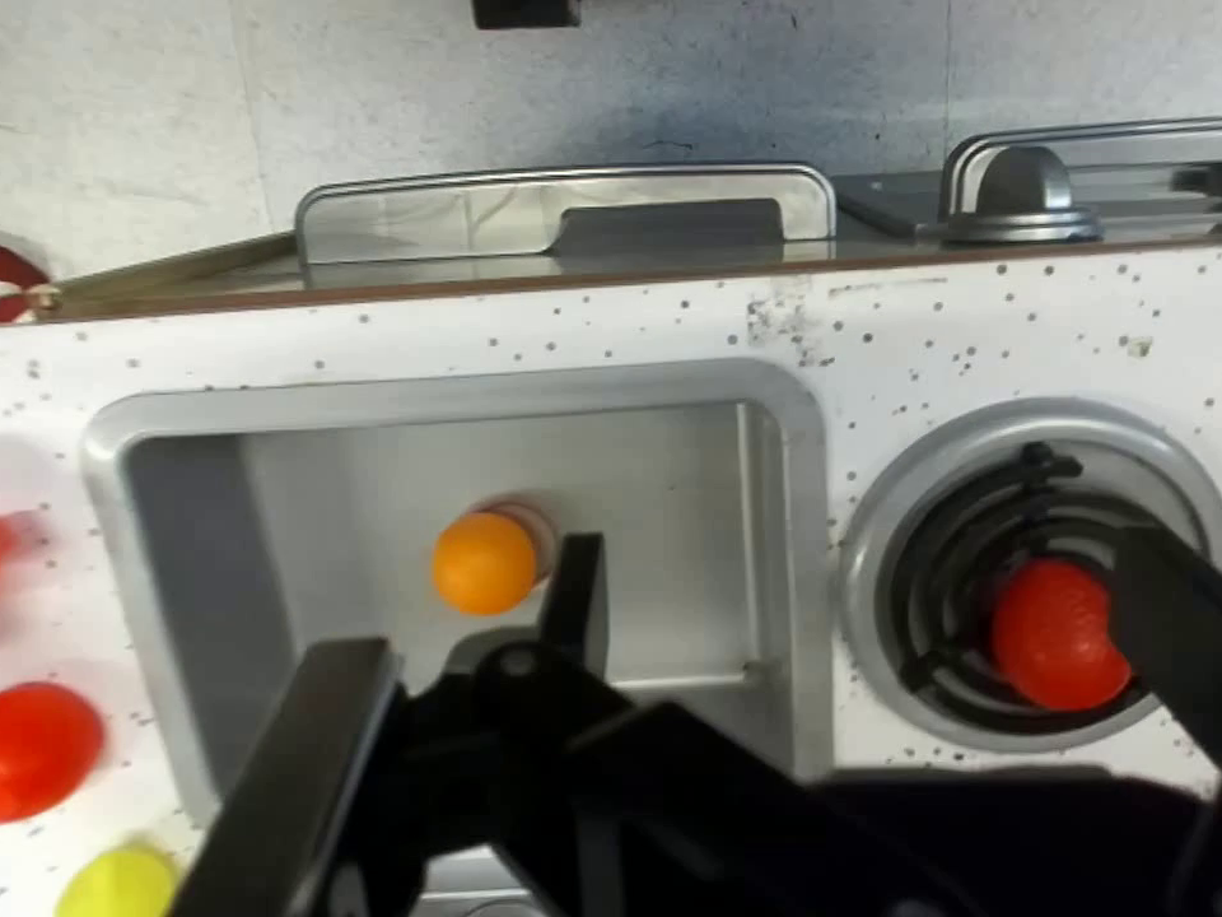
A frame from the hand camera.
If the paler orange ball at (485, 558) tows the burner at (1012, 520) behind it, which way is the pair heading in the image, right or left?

left

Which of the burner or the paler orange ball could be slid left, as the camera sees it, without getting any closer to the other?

the paler orange ball

